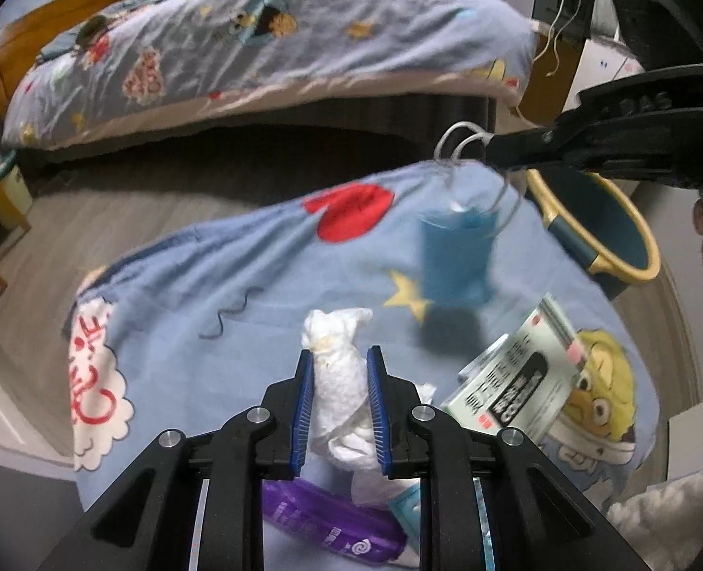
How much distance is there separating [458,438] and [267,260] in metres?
0.20

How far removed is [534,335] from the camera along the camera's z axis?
0.602 feet

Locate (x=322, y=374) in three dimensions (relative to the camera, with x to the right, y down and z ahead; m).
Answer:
(-0.012, 0.036, 0.116)

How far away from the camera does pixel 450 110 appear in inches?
17.99

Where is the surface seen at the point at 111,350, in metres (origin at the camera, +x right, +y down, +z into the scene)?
(-0.184, 0.050, 0.168)

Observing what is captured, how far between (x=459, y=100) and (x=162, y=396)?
0.60m

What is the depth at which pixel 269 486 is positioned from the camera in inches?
4.93

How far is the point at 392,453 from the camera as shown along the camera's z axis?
6.8cm

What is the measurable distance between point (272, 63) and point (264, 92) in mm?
62

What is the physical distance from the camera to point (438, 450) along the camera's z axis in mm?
64

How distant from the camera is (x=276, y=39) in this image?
39.8 cm

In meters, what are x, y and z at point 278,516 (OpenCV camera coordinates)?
(-0.037, 0.121, 0.116)

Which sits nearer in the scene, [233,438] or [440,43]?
[233,438]

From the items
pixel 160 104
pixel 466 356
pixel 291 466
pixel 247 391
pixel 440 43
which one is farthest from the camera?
pixel 160 104

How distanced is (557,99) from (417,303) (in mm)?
1522

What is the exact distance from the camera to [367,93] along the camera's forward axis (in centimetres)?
41.6

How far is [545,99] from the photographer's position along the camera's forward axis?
1.00 metres

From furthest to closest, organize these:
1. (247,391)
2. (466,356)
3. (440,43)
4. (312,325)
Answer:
1. (440,43)
2. (466,356)
3. (247,391)
4. (312,325)

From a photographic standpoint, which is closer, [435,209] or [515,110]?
[435,209]

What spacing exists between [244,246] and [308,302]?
74 millimetres

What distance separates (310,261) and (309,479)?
0.543 ft

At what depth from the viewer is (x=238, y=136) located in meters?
0.78
